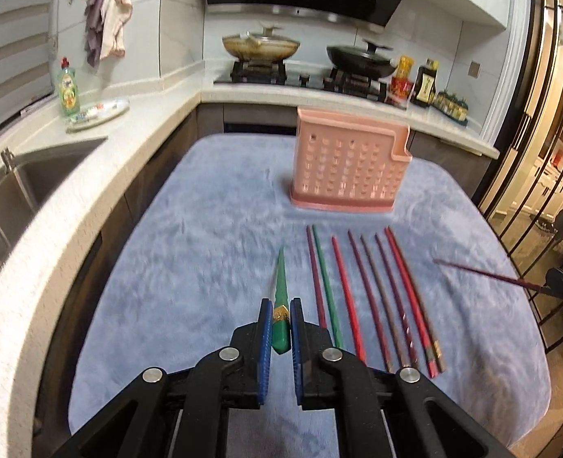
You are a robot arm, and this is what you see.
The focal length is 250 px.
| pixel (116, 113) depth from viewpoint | 51 cm. |
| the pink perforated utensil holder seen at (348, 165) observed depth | 35 cm. |
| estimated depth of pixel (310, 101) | 75 cm. |
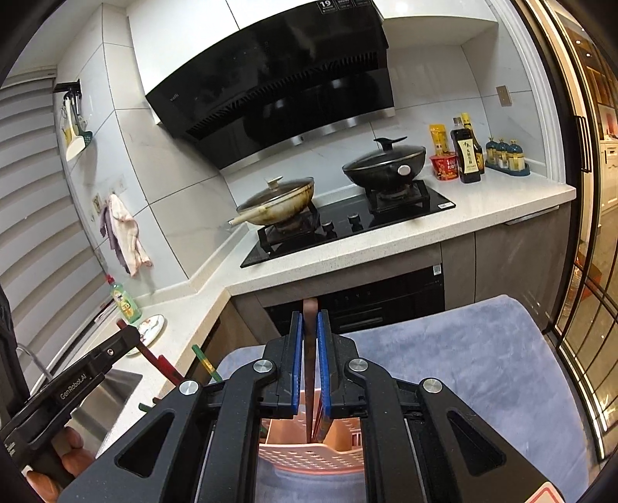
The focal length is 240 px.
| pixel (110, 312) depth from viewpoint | 78 cm. |
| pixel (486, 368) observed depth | 27 cm. |
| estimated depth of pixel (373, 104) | 85 cm. |
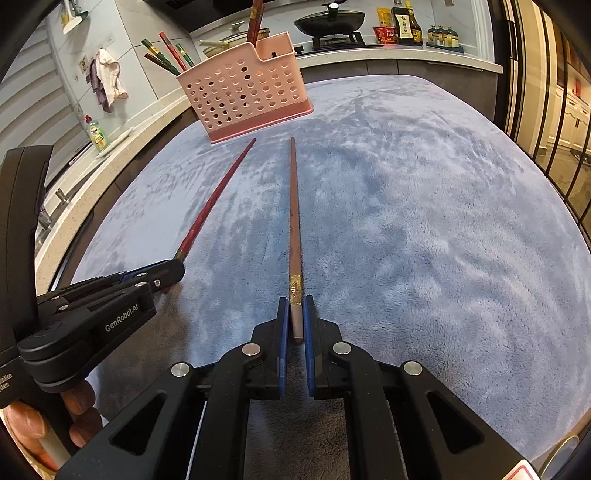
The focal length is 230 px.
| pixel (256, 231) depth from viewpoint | 18 cm. |
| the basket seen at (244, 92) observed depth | 28 cm. |
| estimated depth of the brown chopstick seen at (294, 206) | 18 cm. |
